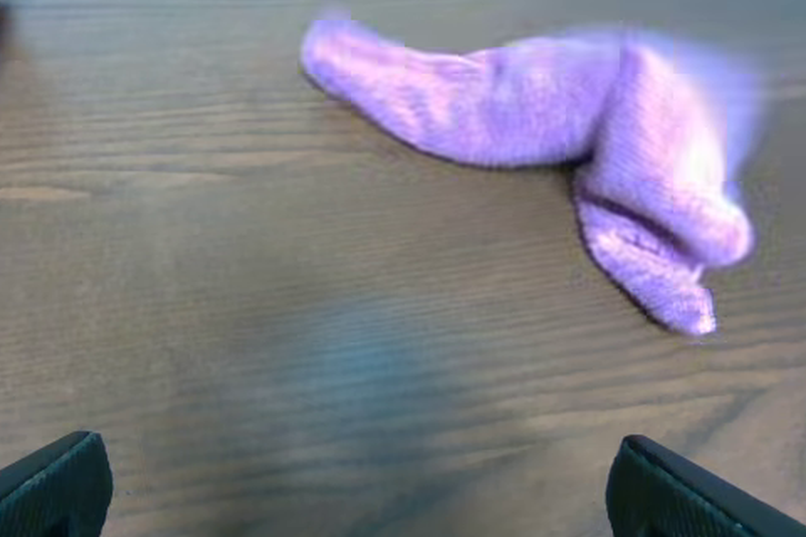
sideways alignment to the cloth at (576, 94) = 0.119 metres right
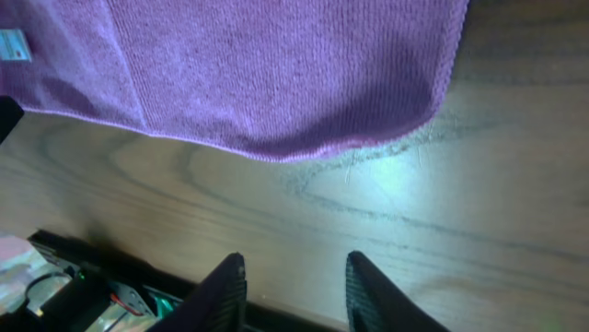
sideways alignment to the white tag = 0.197 metres left
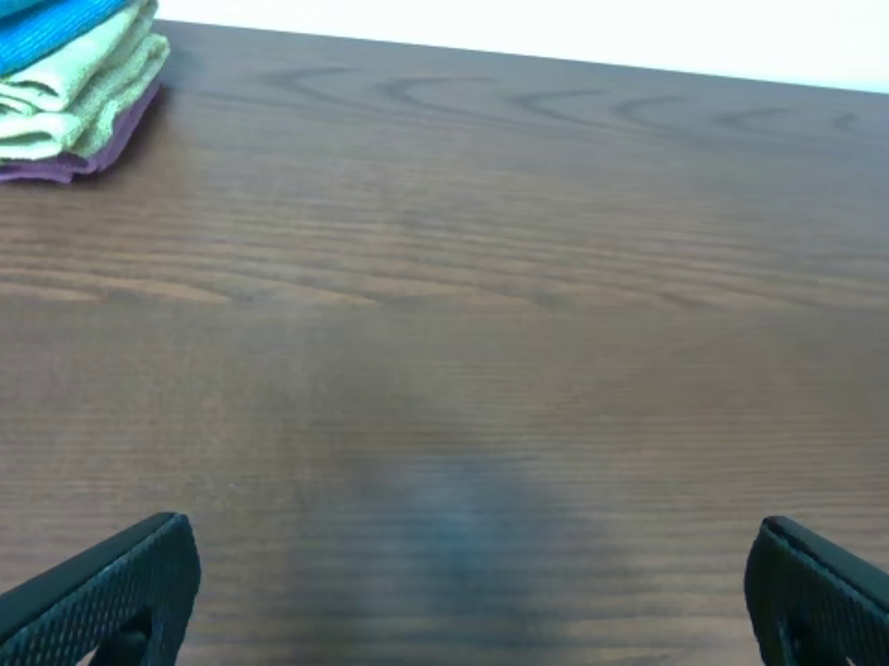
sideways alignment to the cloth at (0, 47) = 0.222 metres left
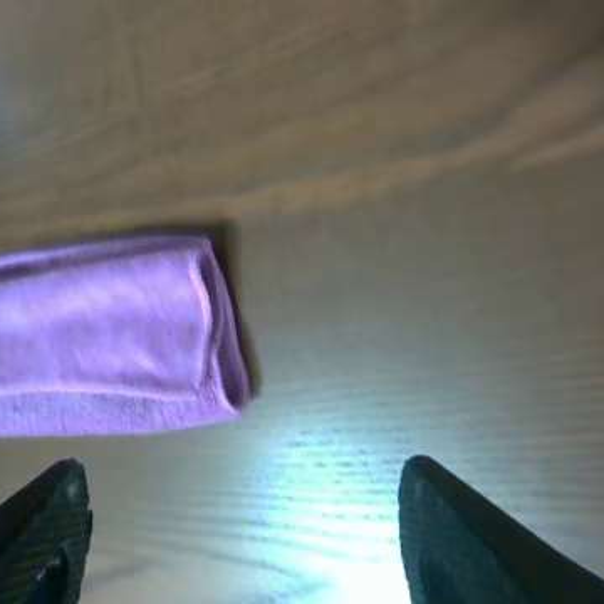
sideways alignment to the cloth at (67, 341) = 0.104 metres left
